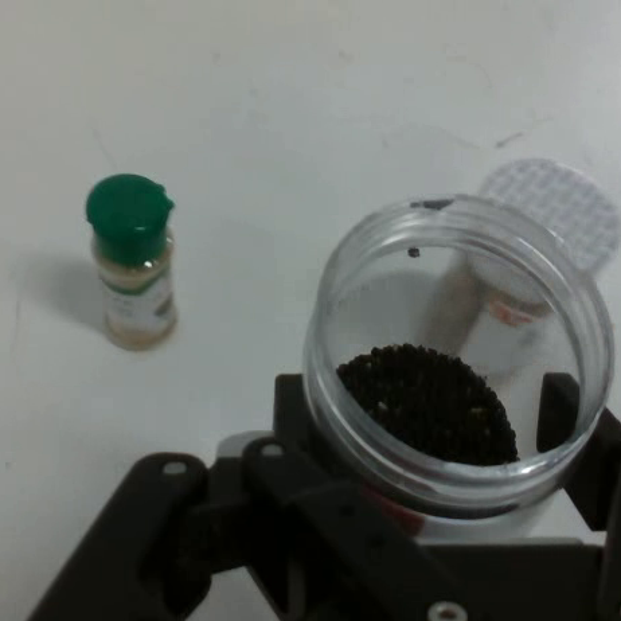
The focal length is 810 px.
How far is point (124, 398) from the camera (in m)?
0.42
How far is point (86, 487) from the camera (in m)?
0.40
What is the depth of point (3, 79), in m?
0.52
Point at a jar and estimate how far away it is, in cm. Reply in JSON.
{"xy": [129, 209], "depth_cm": 35.6}
